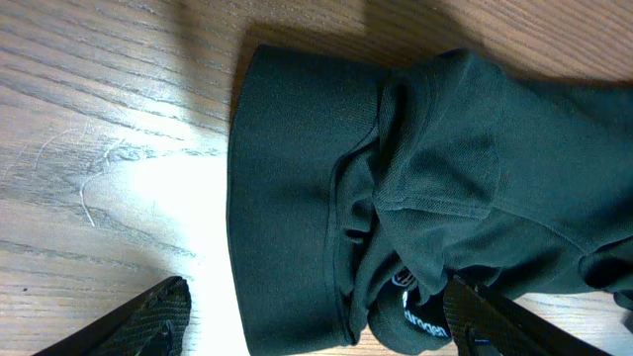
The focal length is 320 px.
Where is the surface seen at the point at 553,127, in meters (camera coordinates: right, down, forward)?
(0.144, -0.032, 0.196)

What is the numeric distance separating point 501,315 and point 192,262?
0.17m

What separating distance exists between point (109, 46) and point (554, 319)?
0.43 m

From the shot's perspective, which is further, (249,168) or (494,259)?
(494,259)

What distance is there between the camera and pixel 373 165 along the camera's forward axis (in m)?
0.17

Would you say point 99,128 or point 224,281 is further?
point 224,281

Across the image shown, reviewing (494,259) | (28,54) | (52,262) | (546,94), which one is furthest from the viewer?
(494,259)

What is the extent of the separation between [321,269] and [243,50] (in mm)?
127

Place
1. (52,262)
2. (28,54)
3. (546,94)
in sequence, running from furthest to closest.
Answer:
(546,94) → (52,262) → (28,54)

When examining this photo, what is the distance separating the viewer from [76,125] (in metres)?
0.15

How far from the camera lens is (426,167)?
0.16 metres

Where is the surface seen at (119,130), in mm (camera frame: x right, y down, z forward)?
(-95, -23, 151)

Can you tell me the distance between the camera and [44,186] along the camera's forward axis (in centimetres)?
15.3

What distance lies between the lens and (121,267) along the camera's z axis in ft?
0.60

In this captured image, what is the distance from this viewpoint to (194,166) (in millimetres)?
167

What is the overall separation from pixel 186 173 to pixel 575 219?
267 millimetres

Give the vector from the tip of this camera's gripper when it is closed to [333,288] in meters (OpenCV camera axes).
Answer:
(0.010, 0.033, 0.102)

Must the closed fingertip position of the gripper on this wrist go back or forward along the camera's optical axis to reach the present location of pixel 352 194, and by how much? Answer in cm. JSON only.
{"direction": "forward", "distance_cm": 7.7}

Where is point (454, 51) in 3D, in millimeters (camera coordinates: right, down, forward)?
(66, -62, 155)

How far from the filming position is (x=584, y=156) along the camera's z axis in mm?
213

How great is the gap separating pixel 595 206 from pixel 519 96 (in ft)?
0.42

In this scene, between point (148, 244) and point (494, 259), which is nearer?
point (148, 244)

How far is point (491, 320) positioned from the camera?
0.07 m

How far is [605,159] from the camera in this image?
0.719ft

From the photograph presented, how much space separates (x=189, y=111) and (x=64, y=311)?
0.464ft

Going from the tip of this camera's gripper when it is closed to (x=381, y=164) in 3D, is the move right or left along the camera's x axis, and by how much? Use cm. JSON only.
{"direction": "right", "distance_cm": 3.1}

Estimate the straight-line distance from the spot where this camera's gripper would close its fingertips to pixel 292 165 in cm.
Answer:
8.3
